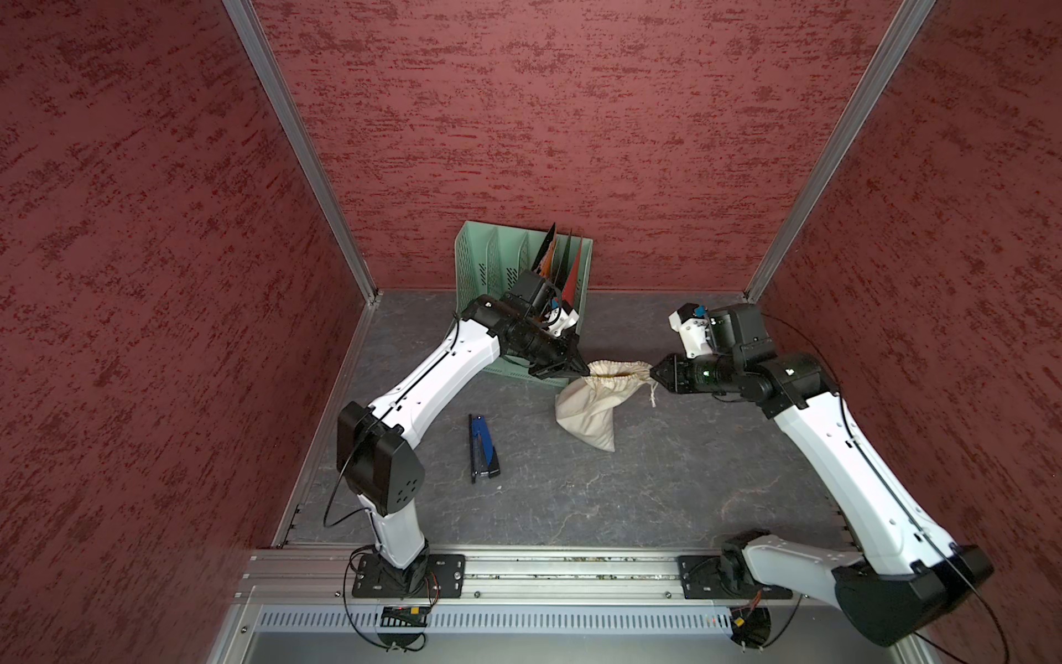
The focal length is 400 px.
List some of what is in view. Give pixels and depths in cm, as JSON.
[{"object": "black folder", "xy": [535, 268], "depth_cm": 84.9}, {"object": "blue black stapler", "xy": [483, 457], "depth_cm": 88.3}, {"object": "aluminium base rail", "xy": [603, 577], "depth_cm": 76.8}, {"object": "green perforated file organizer", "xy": [479, 264], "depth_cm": 110.7}, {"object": "orange folder", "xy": [546, 265], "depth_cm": 85.0}]
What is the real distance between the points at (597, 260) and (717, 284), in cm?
39.6
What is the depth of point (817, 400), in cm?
46.4
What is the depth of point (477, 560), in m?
0.788
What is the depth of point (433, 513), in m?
0.833
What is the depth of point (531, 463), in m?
0.898
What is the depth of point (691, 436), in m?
0.944
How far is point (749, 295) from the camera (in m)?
1.255
